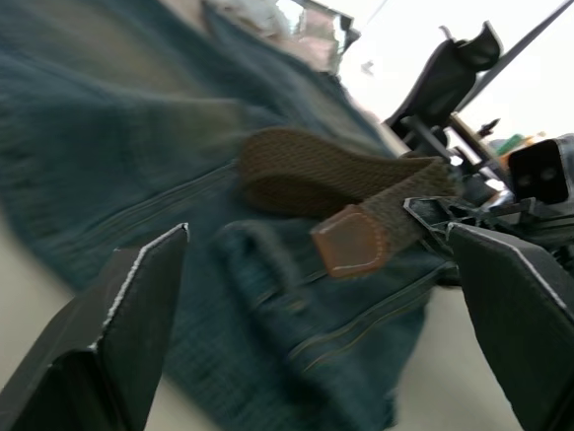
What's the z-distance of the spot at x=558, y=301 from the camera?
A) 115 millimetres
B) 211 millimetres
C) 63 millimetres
C) 63 millimetres

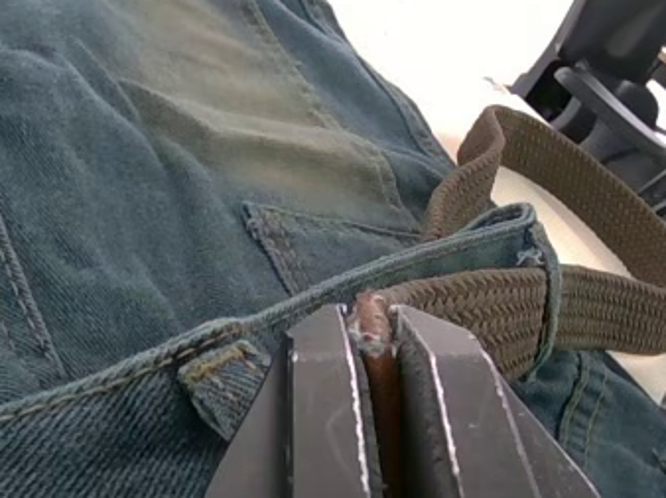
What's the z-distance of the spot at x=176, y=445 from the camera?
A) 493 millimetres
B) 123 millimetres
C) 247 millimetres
B) 123 millimetres

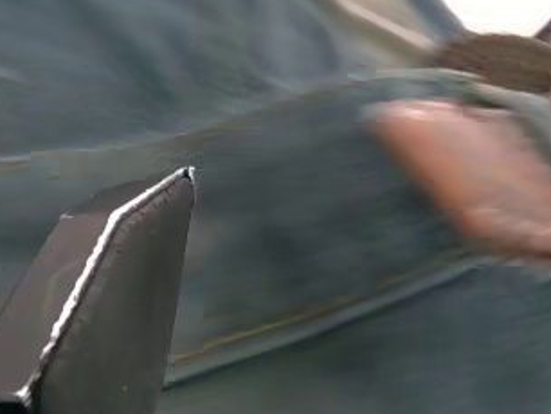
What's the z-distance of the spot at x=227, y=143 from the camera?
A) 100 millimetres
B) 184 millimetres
B) 184 millimetres

